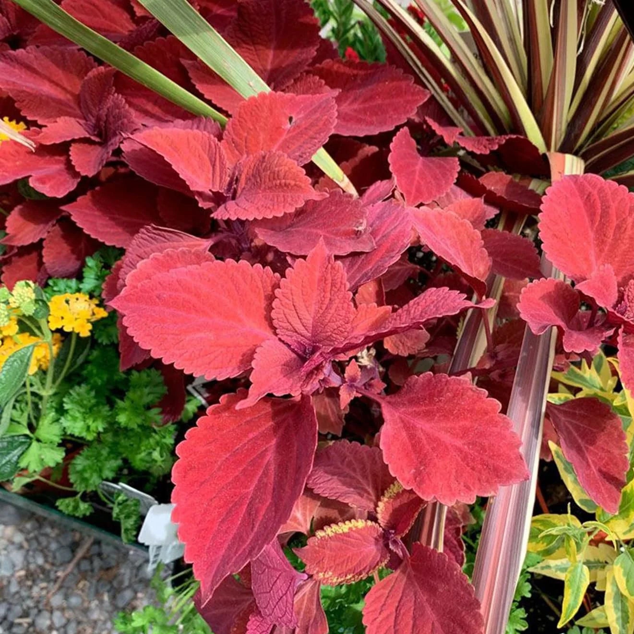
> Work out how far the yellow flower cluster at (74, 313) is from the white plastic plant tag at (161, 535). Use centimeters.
15.0 centimeters.
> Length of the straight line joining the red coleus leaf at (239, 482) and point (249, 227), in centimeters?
16.1 centimeters.
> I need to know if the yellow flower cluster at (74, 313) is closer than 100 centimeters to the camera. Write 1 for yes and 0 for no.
1
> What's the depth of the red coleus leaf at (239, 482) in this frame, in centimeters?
46.8 centimeters.
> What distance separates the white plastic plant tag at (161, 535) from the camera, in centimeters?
65.8 centimeters.
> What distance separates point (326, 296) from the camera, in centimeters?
48.4 centimeters.
